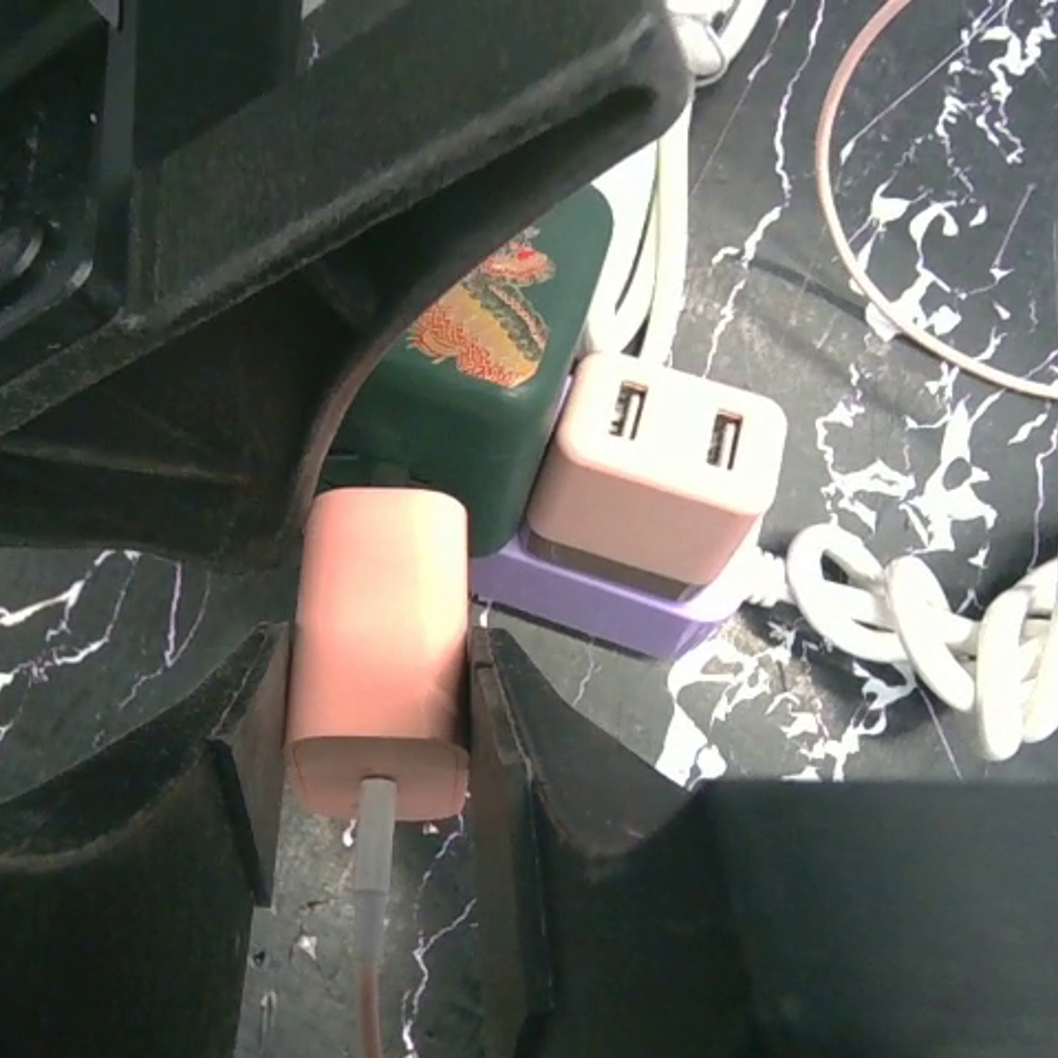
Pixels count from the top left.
**From the camera's view, would pushing the green block near (x=450, y=419) on its right side make it slide toward the beige adapter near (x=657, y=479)?**
No

**Which of the green block near (x=450, y=419) or the beige adapter could be slid left, as the camera sees it, without getting any closer to the other?**
The green block

